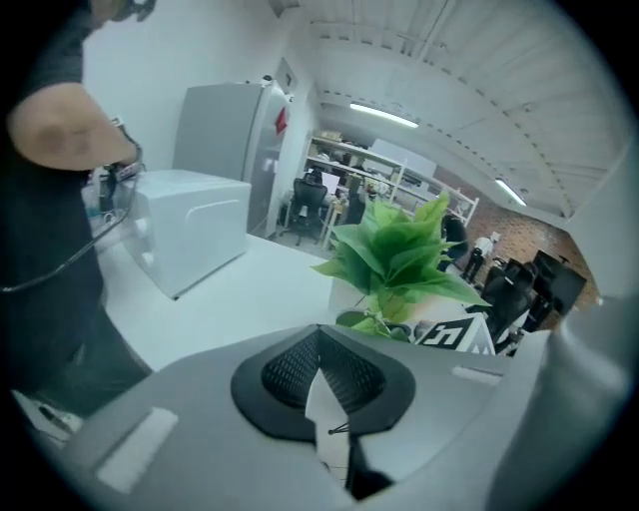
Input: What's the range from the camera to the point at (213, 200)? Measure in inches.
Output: Depth: 12.4 in.
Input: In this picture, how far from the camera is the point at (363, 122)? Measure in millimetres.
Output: The camera is 2670 mm from the point at (363, 122).
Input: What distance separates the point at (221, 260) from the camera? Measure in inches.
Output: It's roughly 16.4 in from the lens.
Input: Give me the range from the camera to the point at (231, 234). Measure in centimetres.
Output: Roughly 42.2 cm.
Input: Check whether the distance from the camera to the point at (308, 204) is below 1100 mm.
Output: No
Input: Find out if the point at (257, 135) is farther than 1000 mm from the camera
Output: No
